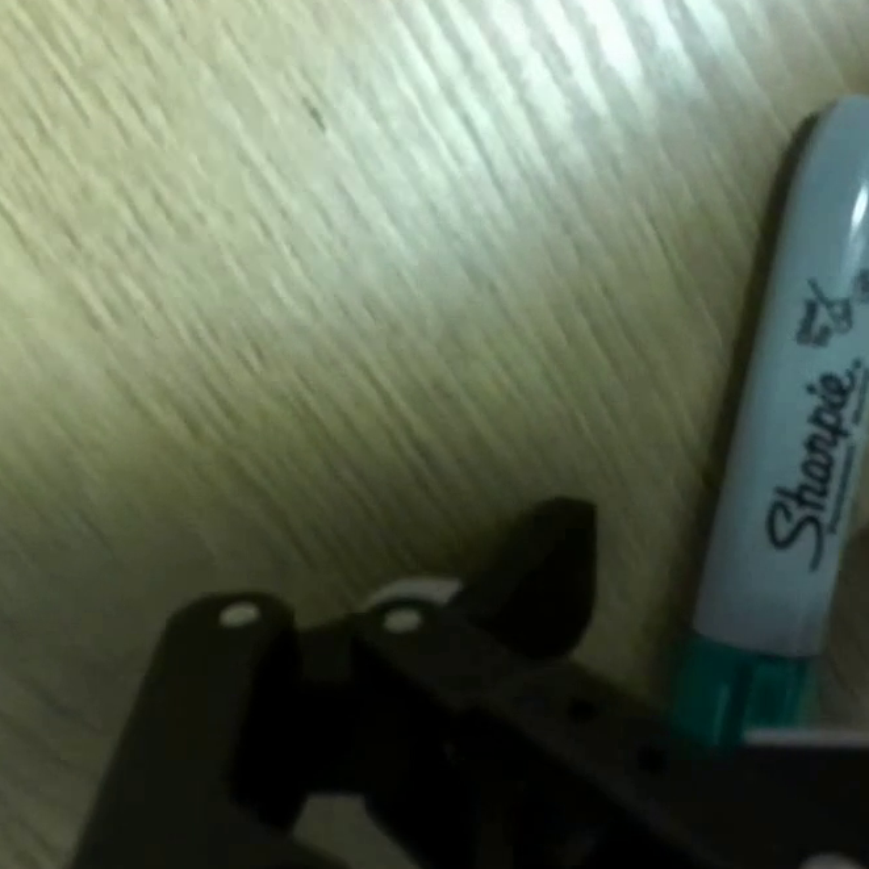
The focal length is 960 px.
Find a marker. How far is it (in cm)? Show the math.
Location: (813, 372)
Edges: (738, 409), (867, 437)
Span in the image = sqrt((867 - 738)^2 + (437 - 409)^2) = 132 px
Physical span ≈ 2.0 cm
Depth = focal length * physical span / span in the image = 960 * 2.0 / 132 = 14.5 cm
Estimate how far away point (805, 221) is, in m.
0.15
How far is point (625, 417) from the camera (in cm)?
15.3
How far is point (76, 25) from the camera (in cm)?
12.9
